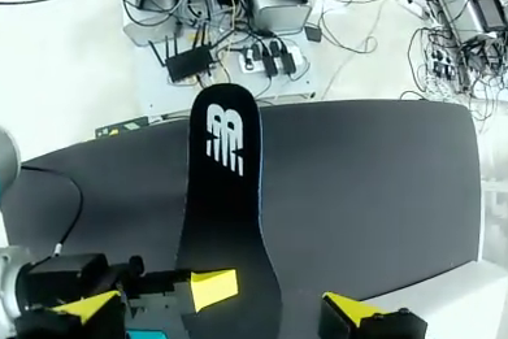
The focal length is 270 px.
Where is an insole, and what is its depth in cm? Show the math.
Location: (233, 331)
Edge pixels: (180, 234), (260, 226)
Apparent span = sqrt((260 - 180)^2 + (234 - 226)^2) = 80 px
Real span ≈ 6.4 cm
Distance = focal length * real span / apparent span = 270 * 6.4 / 80 = 21.6 cm
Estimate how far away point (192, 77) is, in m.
1.109
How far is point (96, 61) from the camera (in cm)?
124.6
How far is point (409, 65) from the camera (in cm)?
108.9
